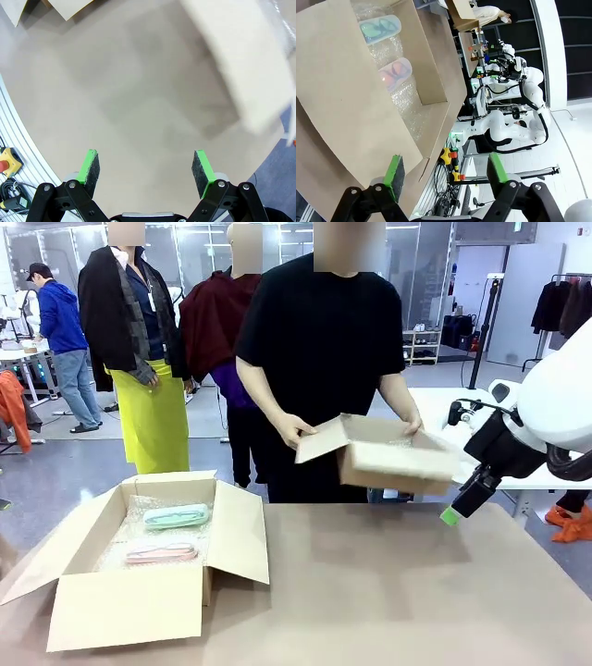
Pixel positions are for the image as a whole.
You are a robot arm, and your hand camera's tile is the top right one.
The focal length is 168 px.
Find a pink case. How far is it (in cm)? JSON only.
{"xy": [394, 73], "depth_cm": 42.5}
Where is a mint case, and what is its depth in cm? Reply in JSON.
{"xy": [379, 28], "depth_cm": 35.1}
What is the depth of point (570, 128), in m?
3.502
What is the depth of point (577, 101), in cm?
426.5
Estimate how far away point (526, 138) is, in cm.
113.8
